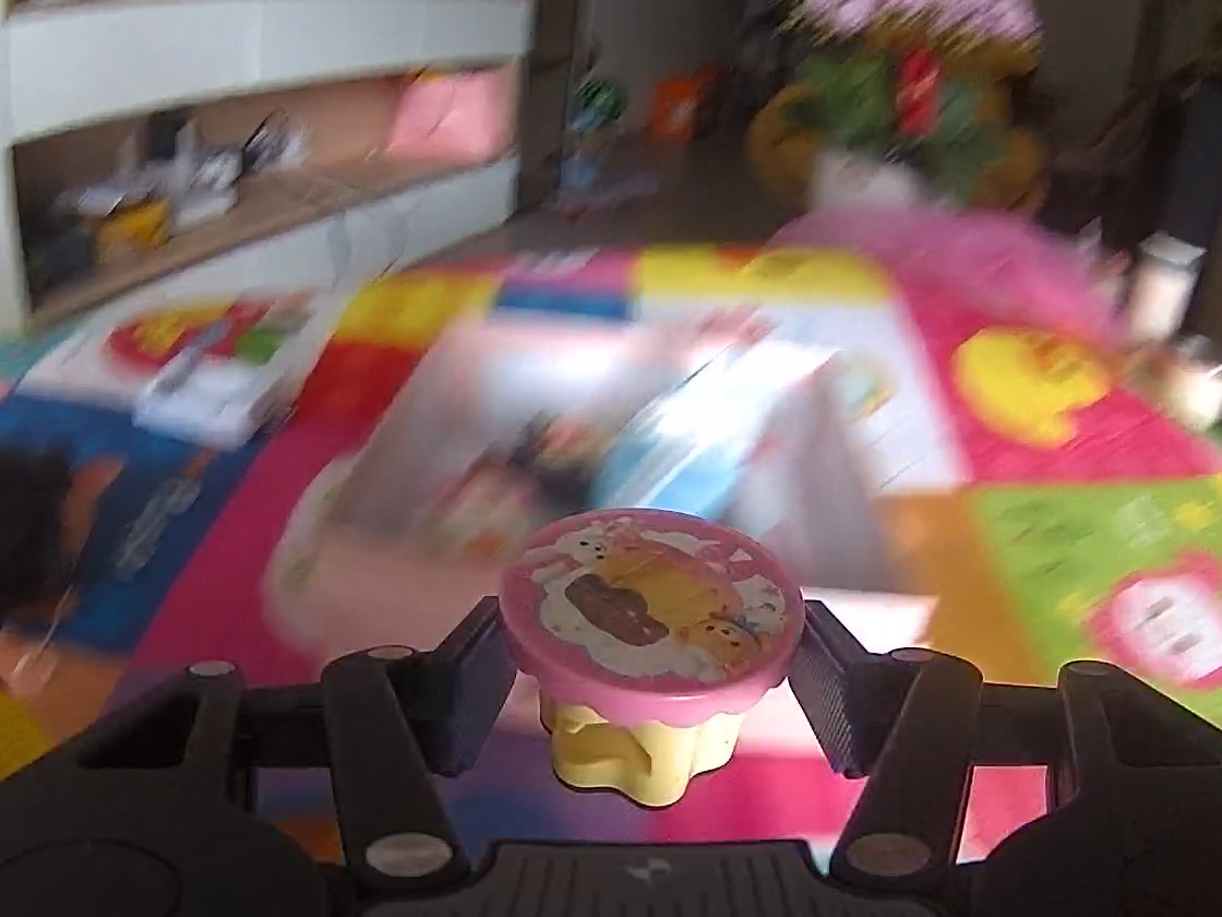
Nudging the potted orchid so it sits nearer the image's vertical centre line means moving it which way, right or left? Left
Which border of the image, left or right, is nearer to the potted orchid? Right
